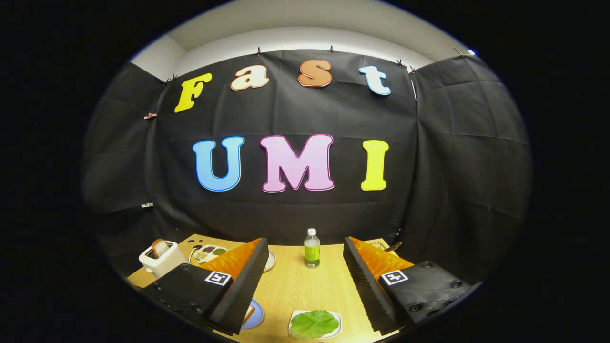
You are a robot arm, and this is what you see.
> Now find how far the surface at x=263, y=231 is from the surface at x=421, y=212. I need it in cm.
95.2
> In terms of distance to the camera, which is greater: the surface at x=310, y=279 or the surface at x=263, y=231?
surface at x=263, y=231
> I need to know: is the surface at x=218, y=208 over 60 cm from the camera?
Yes
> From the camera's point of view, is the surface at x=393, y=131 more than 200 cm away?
No
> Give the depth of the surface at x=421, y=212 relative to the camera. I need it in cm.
76.7
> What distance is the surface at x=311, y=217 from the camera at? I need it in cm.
79.7
